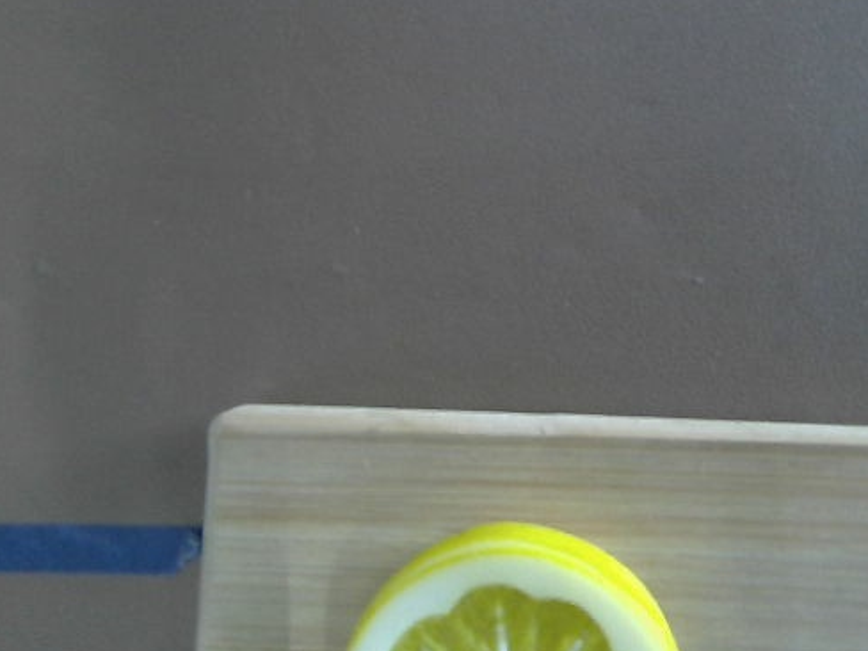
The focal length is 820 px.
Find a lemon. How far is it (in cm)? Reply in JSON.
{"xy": [509, 591], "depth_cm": 13.7}
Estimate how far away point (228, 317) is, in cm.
18.1
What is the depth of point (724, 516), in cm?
15.3
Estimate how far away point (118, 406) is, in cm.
18.0
